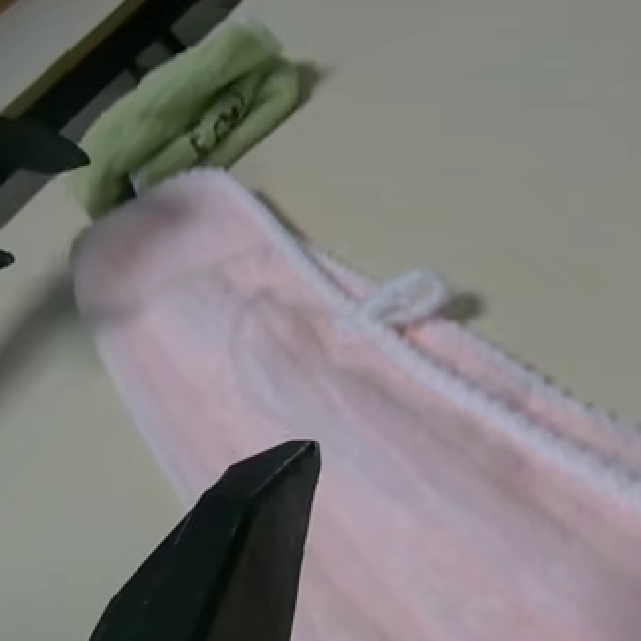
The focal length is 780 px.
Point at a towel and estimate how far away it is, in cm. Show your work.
Location: (208, 103)
Edges: (80, 197), (280, 55)
Size in pixels = √((280 − 80)² + (197 − 55)²) = 245 px
True size ≈ 16.1 cm
Distance = focal length × true size ÷ size in pixels = 780 × 16.1 ÷ 245 = 51.3 cm
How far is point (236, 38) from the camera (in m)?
0.49
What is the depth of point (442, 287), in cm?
31.2
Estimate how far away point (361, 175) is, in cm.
41.9
